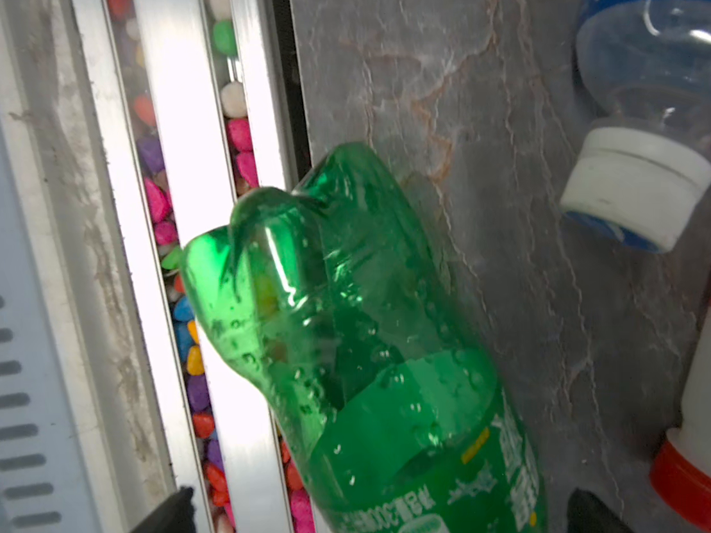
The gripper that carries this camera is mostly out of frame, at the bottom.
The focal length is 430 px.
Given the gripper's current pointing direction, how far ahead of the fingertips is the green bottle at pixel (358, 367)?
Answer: 15 millimeters
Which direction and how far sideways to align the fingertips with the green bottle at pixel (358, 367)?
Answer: left by 4 millimeters
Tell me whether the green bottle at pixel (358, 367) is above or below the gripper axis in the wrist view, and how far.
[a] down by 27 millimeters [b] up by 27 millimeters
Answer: b
